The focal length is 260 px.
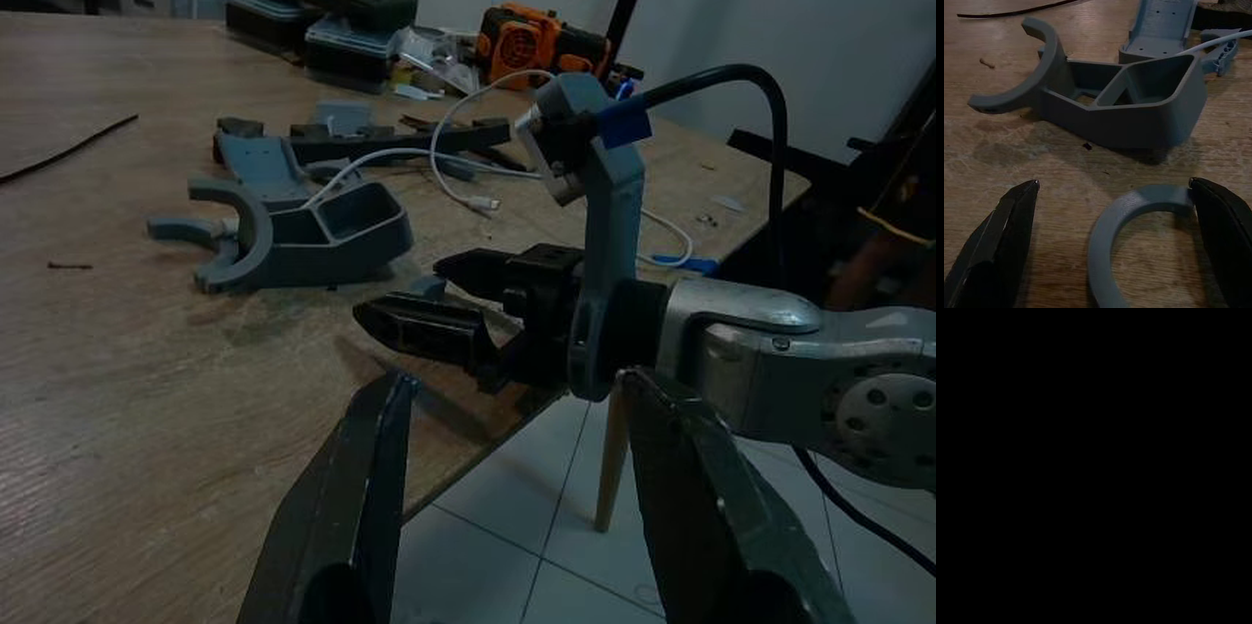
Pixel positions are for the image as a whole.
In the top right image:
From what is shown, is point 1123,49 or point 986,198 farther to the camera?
point 1123,49

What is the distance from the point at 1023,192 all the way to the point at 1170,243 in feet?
0.194

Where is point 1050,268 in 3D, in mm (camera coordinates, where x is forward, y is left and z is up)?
(100, 18, -44)

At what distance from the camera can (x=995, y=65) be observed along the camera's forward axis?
0.208 m

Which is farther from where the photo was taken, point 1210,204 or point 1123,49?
point 1123,49

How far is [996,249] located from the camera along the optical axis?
0.066m

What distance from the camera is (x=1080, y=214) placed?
0.374 feet

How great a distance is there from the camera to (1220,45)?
0.561ft

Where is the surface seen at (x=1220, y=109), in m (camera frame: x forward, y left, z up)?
(0.150, -0.070, 0.026)

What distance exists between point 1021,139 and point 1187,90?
9.2 centimetres

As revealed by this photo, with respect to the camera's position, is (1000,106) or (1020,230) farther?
(1000,106)

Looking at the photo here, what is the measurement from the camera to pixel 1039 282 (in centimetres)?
9.7

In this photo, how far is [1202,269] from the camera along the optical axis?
0.312ft

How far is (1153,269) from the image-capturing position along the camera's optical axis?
97mm

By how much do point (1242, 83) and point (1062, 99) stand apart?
4.56 inches

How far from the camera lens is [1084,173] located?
12.8cm
